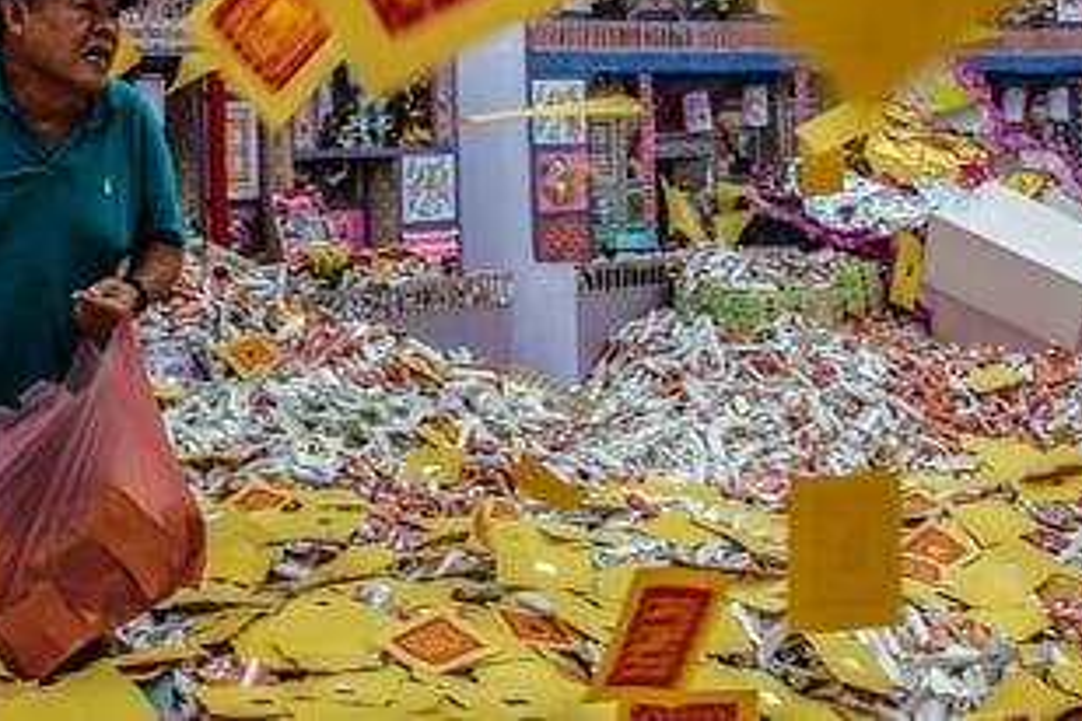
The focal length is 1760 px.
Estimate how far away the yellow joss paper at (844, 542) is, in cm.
257.6
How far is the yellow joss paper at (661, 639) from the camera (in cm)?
271.9
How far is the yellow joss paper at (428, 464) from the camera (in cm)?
576.2
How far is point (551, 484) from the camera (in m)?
4.73
